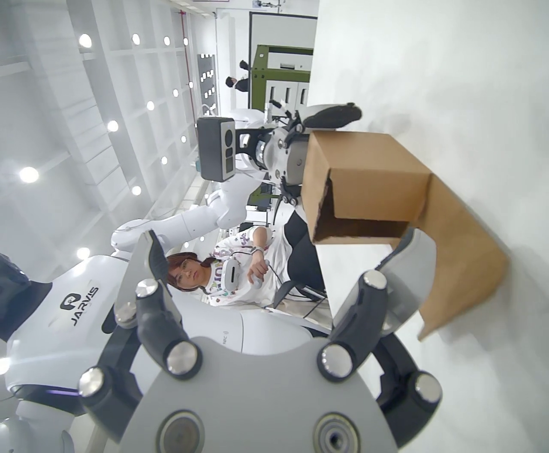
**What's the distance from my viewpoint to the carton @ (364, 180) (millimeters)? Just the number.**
147

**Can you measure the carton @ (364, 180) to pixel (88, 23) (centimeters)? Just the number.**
651.0

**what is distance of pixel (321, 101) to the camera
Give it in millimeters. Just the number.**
436

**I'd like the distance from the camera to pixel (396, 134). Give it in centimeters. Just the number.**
18.9

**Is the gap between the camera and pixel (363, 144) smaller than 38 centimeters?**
yes

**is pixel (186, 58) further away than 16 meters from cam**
no

